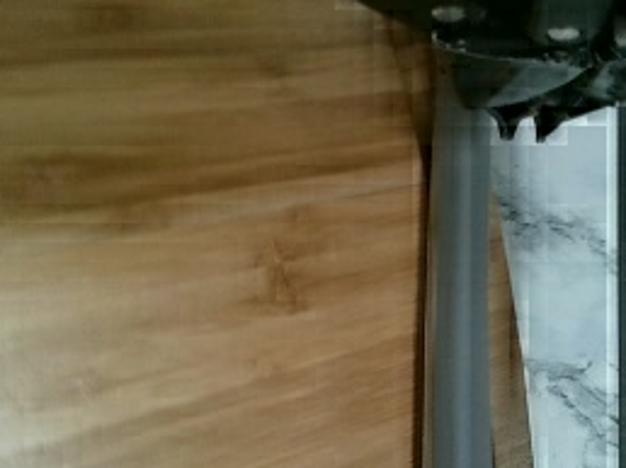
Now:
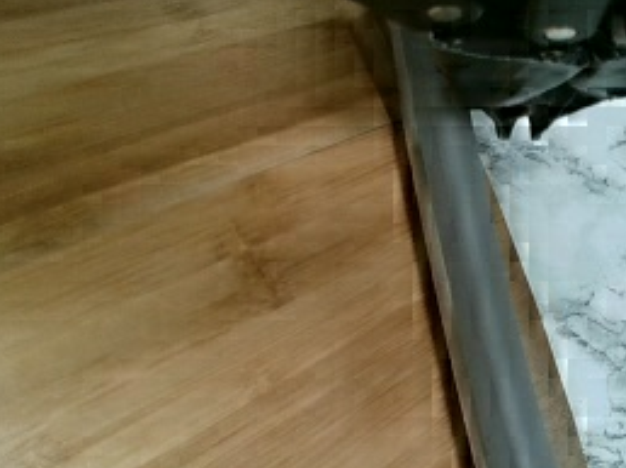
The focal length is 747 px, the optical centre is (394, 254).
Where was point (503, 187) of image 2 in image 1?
[523, 252]
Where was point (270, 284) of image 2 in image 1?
[292, 294]
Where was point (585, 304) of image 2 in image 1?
[581, 371]
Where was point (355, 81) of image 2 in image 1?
[403, 144]
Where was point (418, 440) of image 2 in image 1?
[385, 447]
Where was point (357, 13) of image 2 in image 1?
[416, 89]
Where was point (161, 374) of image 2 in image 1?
[189, 345]
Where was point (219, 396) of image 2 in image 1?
[229, 372]
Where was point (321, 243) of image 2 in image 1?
[341, 270]
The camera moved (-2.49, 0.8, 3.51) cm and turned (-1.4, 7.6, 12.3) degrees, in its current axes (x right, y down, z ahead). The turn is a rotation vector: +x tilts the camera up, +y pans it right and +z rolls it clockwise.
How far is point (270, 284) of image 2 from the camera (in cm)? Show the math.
Match in image 1: (292, 294)
Lens distortion: small
Corrected for the turn = (292, 294) rotated by (1.4, -7.6, -12.3) degrees = (199, 309)
Disparity in x = 199 − 270 = -71 px
Pixels from centre = 199 − 394 = -195 px
Depth = (focal length × move right − pixels from centre × move ahead) / disparity = (747 × (-2.49) − (-195) × 3.51) / (-71) = (-1860.03 − (-684.45)) / (-71) = -1175.58 / (-71) = 16.6 cm
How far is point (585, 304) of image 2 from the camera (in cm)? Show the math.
Match in image 1: (581, 371)
Lens distortion: small
Corrected for the turn = (581, 371) rotated by (1.4, -7.6, -12.3) degrees = (497, 319)
Disparity in x = 497 − 585 = -88 px
Pixels from centre = 497 − 394 = 103 px
Depth = (focal length × move right − pixels from centre × move ahead) / disparity = (747 × (-2.49) − 103 × 3.51) / (-88) = (-1860.03 − 361.53) / (-88) = -2221.56 / (-88) = 25.2 cm
